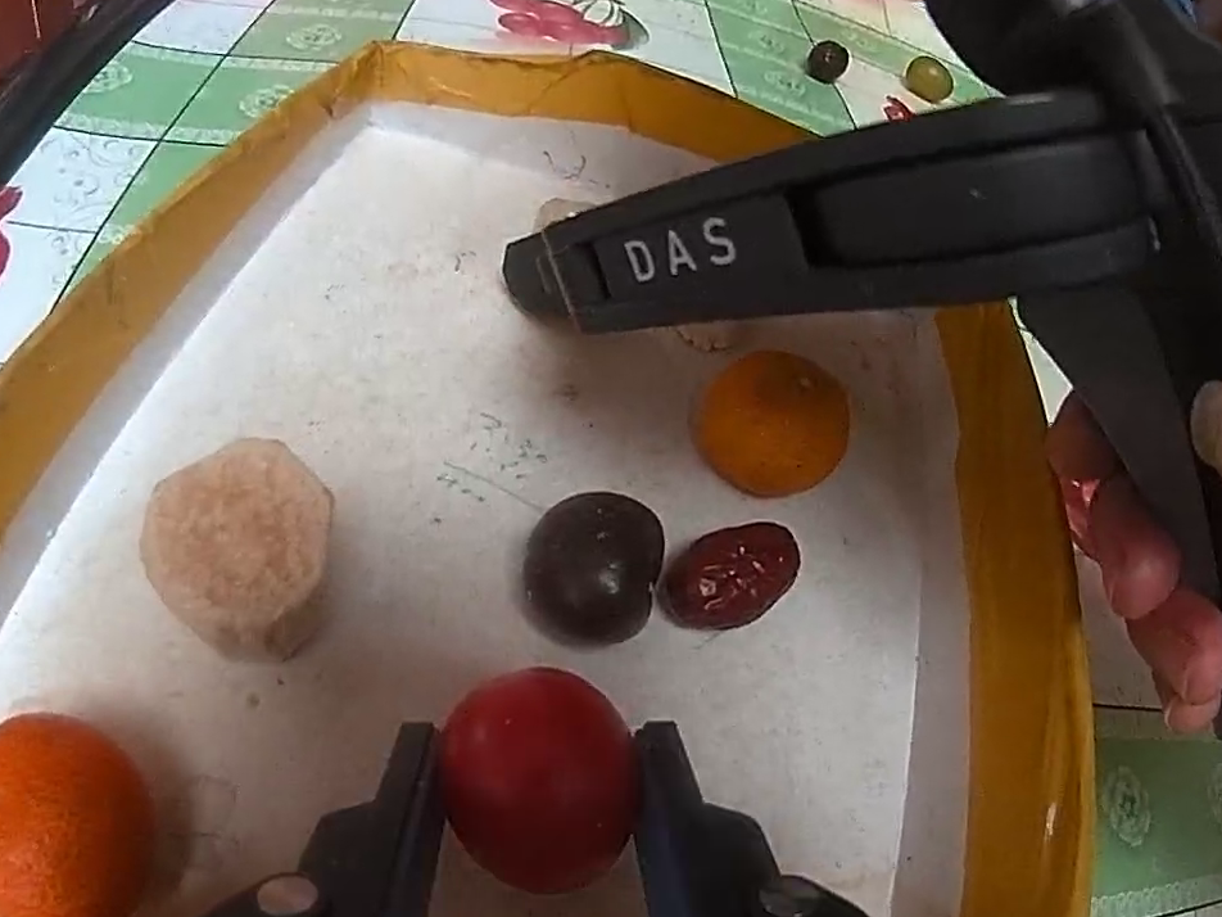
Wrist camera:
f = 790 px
The dark fruit seen at (598, 546) and the red tomato seen at (534, 755) differ in depth, and the closer of them is the red tomato.
Measured across, the red tomato seen at (534, 755) comes to 3 cm.
The vector from the red tomato seen at (534, 755) to the pale fruit chunk seen at (235, 534) has a length of 5 cm.
